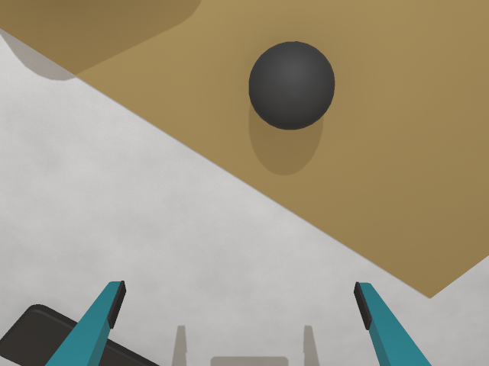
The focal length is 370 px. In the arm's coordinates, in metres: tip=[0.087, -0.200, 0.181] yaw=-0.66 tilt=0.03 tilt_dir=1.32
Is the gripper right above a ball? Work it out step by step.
Ball: at (291, 85)
Where the gripper would land: (243, 163)
Error right in the image ≈ 0.020 m
Error up in the image ≈ 0.060 m
Image right, in the arm's axes = (cos(yaw), sin(yaw)) = (cos(-0.66), sin(-0.66)) = (0.790, -0.613)
Image up, in the arm's axes = (-sin(yaw), cos(yaw)) = (0.613, 0.790)
Move = error right × image right + error up × image up = 0.020 × (0.790, -0.613) + 0.060 × (0.613, 0.790) = (0.053, 0.035) m
Target = tip + move = (0.087, -0.200) + (0.053, 0.035) = (0.140, -0.165) m
Length of the move = √(0.053² + 0.035²) = 0.064 m
Lined up (within 0.02 m)? 0.064 ≥ 0.02, so no
